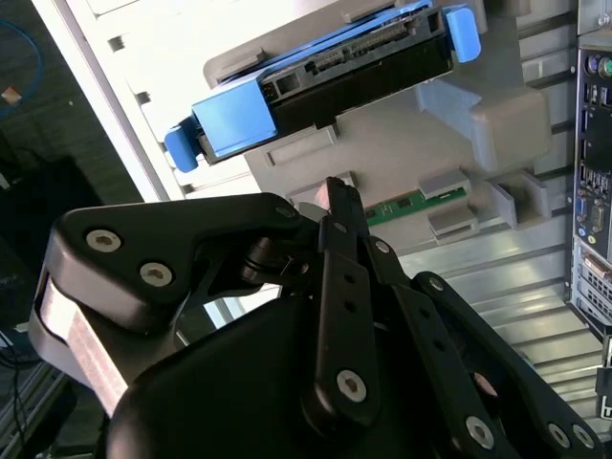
The disk at pixel (363, 72) to the point at (466, 168), how far?
1. 75.4 centimeters 2. 20.4 centimeters 3. 31.6 centimeters 4. 48.8 centimeters
Answer: 2
Please tell me the depth of the point at (169, 61) as seen from the camera.
1. 27.7 centimeters 2. 9.1 centimeters 3. 15.9 centimeters 4. 5.2 centimeters
Answer: 1
Quick one: the point at (245, 334) or the point at (208, 115), which is farther out from the camera?
1. the point at (208, 115) 2. the point at (245, 334)
Answer: 1
How much distance separates the camera from the disk at pixel (363, 72)?
1. 13.6 centimeters 2. 29.8 centimeters
Answer: 1
Looking at this photo, what's the depth of the point at (466, 168)?
1. 98.5 centimeters 2. 17.2 centimeters 3. 30.8 centimeters 4. 55.1 centimeters
Answer: 3
